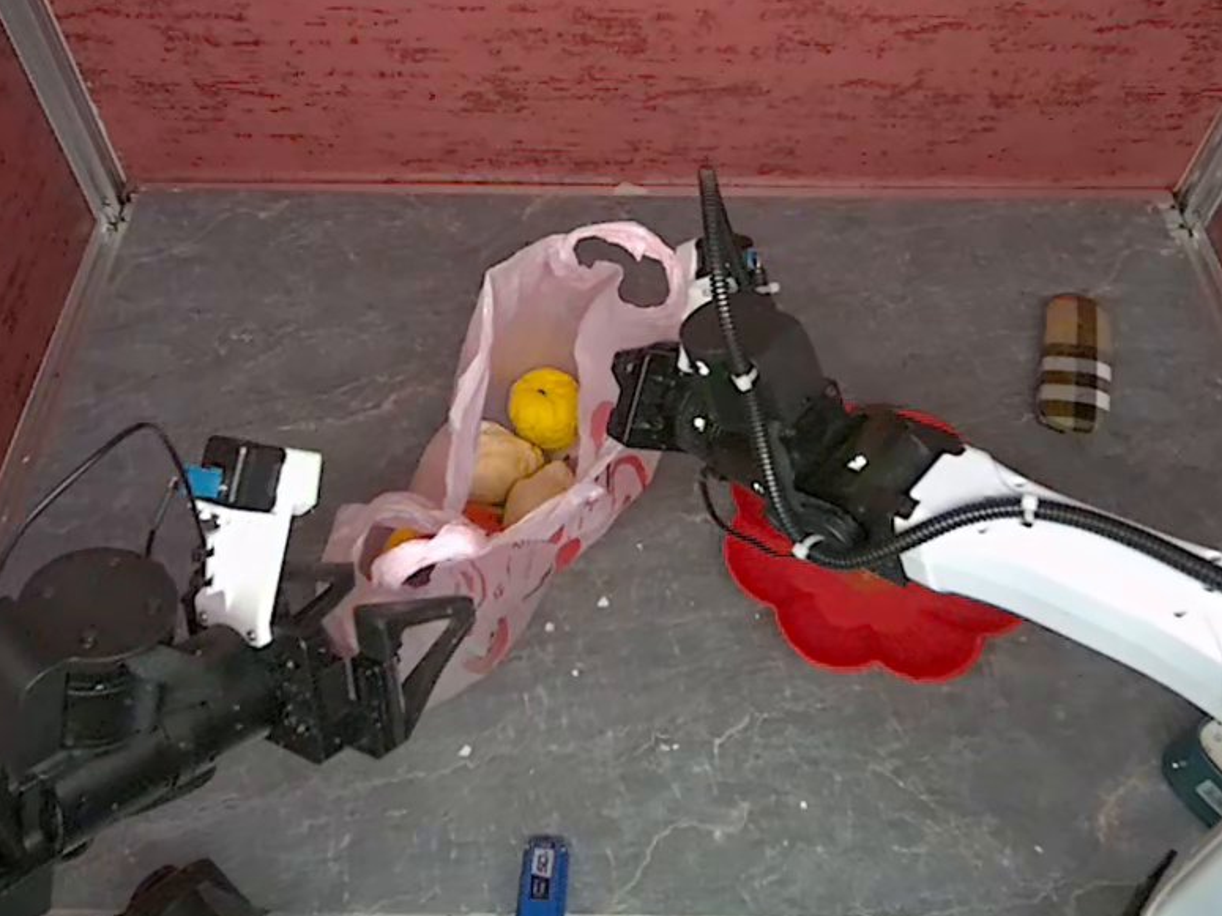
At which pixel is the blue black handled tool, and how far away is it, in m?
(547, 860), 0.781 m
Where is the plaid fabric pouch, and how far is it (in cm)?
(1077, 369), 105.6 cm
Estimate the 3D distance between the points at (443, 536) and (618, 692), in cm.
37.9
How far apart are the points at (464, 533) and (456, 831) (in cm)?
36.1
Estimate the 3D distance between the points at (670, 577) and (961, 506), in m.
0.44
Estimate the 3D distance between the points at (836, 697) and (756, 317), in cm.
41.3
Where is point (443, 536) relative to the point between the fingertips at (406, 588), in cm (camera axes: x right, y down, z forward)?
2.6, -3.6, -3.9
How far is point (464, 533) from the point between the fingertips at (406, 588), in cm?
6.2
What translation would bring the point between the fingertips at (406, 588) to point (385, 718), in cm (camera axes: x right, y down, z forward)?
0.8, 3.4, -9.8
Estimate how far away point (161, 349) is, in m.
1.11
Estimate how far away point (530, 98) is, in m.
1.17
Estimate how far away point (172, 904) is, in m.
0.67
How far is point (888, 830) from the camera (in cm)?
83.1
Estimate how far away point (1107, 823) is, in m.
0.84
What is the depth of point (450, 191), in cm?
125.3
